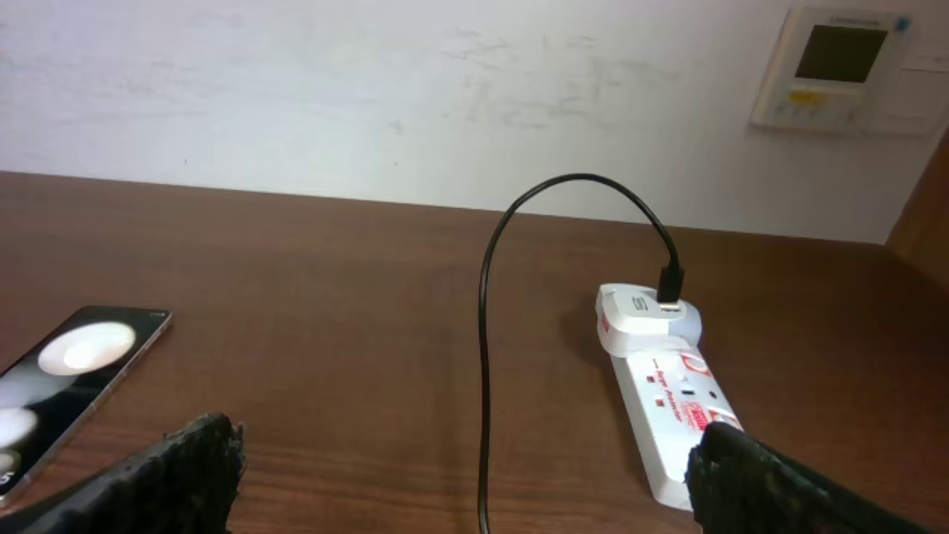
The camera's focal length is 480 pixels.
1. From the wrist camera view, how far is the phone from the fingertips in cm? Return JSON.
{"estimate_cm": 35.3}
